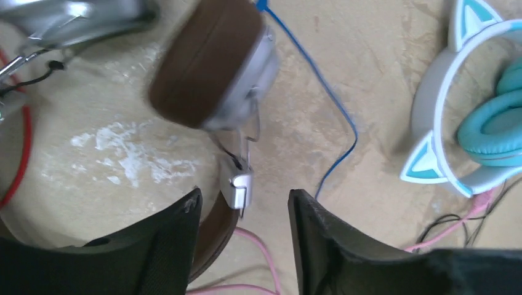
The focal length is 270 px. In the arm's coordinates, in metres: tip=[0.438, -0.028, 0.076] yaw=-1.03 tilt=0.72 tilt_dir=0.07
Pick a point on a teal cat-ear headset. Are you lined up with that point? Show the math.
Teal cat-ear headset: at (490, 129)
Spot straight below the gripper: (239, 182)
Offset right in the image ≈ 0.259 m
Offset up in the image ≈ 0.023 m
Image right, in the arm's axes = (cos(yaw), sin(yaw)) = (cos(-1.03), sin(-1.03)) = (0.515, -0.857)
Image up, in the arm's axes = (-sin(yaw), cos(yaw)) = (0.857, 0.515)
Move = offset right × image right + offset up × image up = 0.259 × (0.515, -0.857) + 0.023 × (0.857, 0.515) = (0.153, -0.210) m
New position = tip + move = (0.438, -0.028) + (0.153, -0.210) = (0.591, -0.238) m
Distance to move = √(0.153² + (-0.210)²) = 0.260 m
Lined up (within 0.02 m)? 0.260 ≥ 0.02, so no
